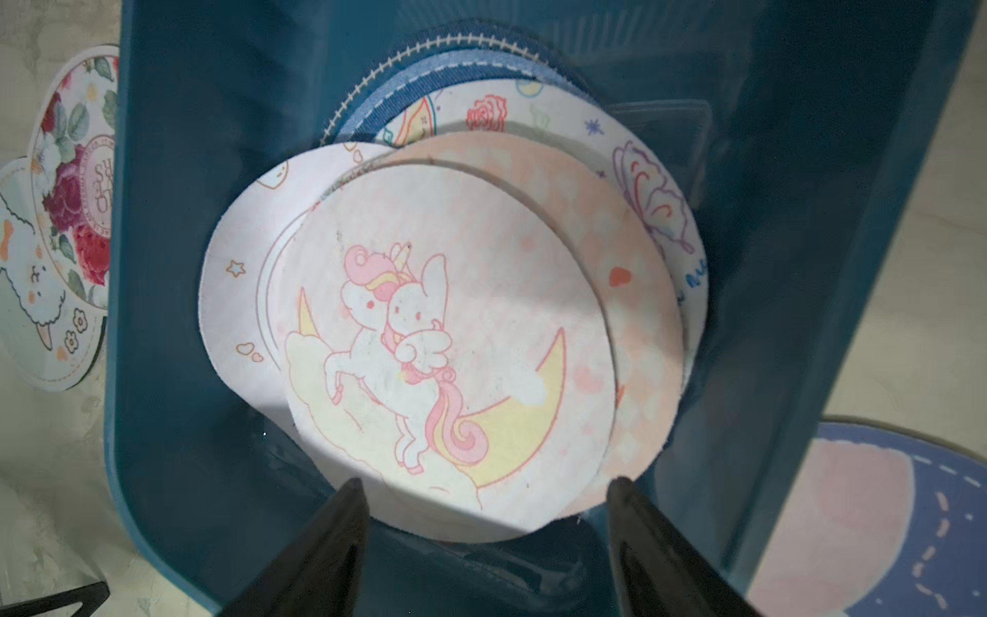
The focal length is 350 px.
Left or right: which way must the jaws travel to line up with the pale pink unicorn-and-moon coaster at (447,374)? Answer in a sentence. From the hand's current position, the pale pink unicorn-and-moon coaster at (447,374) is to the left.
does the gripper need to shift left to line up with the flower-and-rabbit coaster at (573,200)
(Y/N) N.
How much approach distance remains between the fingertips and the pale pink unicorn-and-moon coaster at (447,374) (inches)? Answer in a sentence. The gripper's remaining advance to be level with the pale pink unicorn-and-moon coaster at (447,374) is 2.8 in.
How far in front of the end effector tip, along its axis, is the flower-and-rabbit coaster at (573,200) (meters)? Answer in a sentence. Depth-wise, along the approach, the flower-and-rabbit coaster at (573,200) lies in front of the fingers by 0.085 m.
